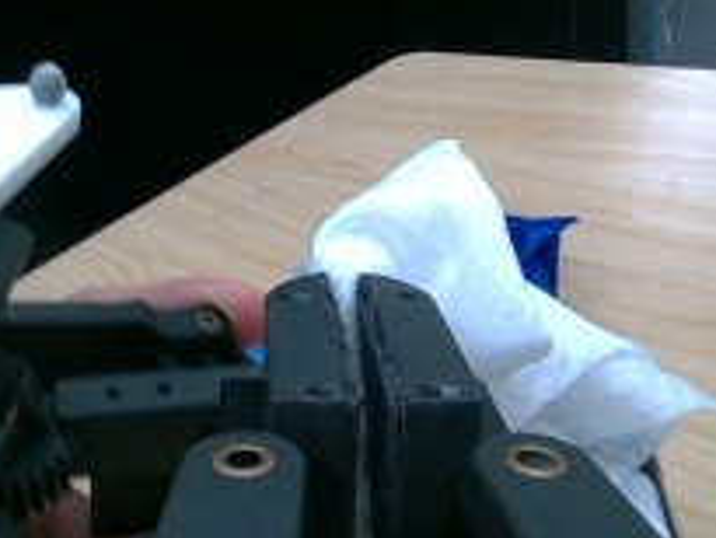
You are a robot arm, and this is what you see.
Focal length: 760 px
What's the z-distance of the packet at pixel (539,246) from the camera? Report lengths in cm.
I'd estimate 32.3cm.

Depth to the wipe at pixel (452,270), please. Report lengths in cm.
Roughly 12.5cm.

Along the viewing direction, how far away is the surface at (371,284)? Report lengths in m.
It's about 0.100m away.

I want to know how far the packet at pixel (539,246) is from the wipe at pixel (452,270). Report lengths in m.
About 0.207m apart.

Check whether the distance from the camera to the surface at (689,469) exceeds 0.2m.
Yes

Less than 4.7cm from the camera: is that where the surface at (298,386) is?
No

